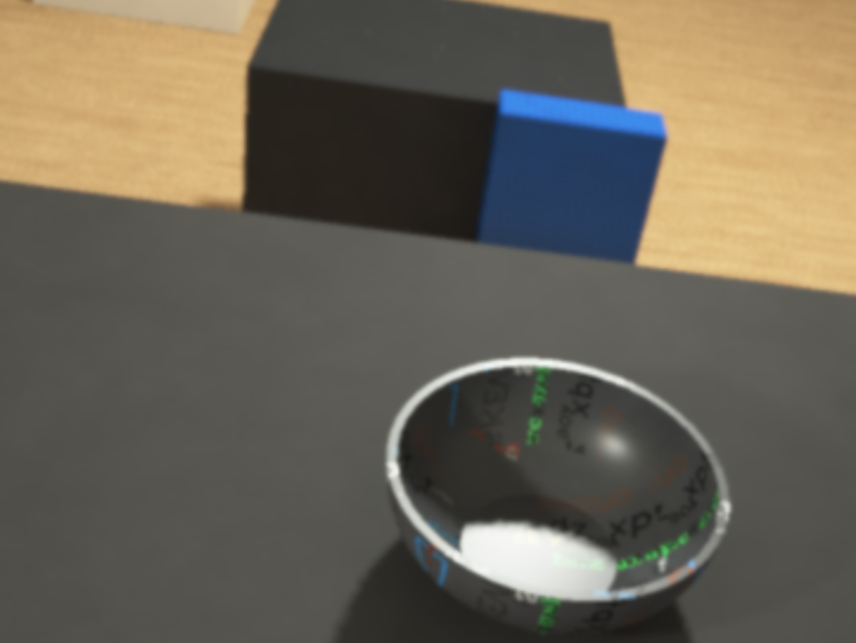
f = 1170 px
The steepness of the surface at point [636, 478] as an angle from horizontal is 48°.
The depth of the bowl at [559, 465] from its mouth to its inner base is 5.2cm.
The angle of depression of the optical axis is 35°.
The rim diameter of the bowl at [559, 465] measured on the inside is 14.1cm.
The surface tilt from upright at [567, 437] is 40°.
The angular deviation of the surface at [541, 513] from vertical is 90°.
